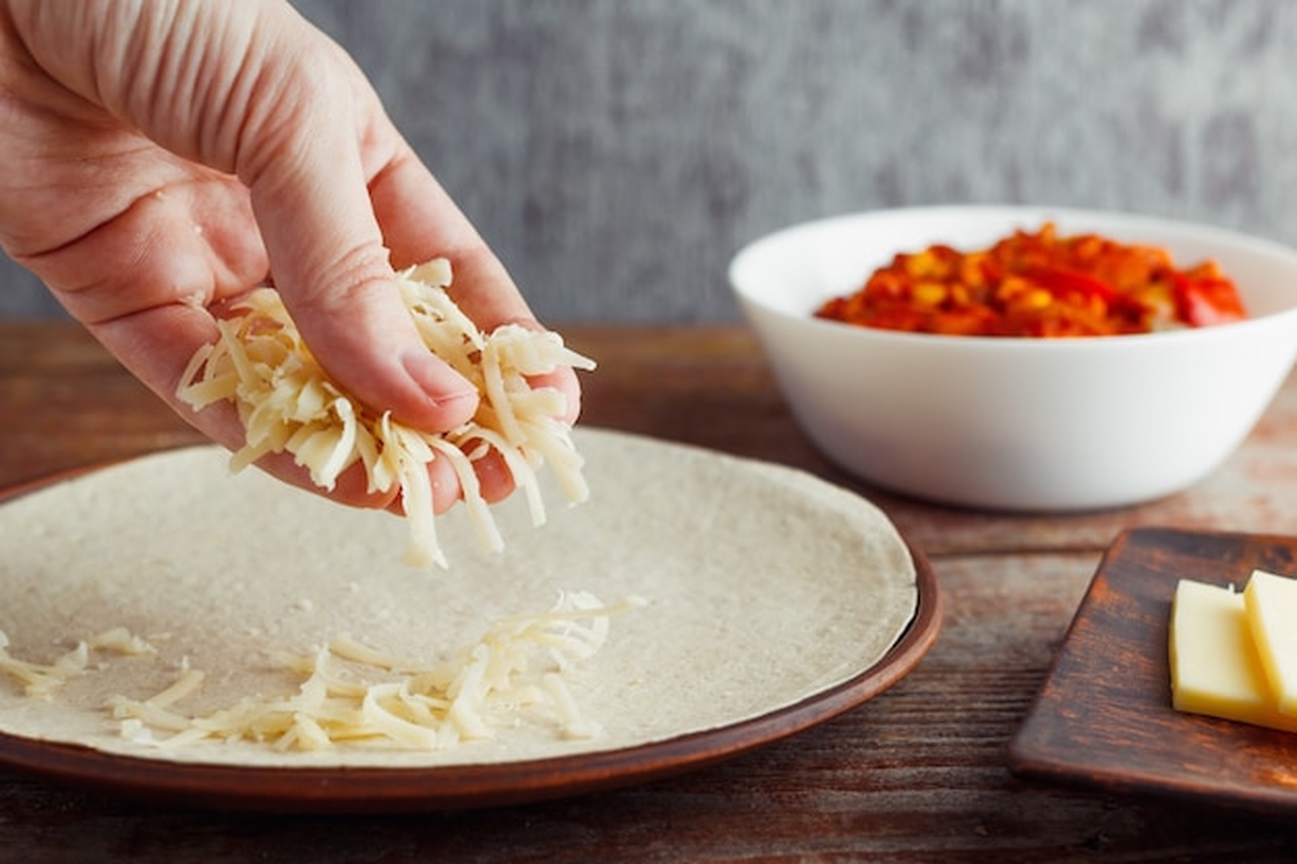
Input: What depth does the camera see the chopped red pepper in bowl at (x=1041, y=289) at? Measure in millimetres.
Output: 731 millimetres
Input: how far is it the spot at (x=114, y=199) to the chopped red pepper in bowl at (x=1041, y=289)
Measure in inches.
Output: 11.3 inches
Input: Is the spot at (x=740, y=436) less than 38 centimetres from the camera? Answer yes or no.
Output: No
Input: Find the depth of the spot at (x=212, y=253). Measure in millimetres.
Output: 636 millimetres
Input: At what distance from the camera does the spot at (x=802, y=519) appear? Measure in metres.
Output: 0.643 metres
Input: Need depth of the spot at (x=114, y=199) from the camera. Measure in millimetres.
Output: 610 millimetres
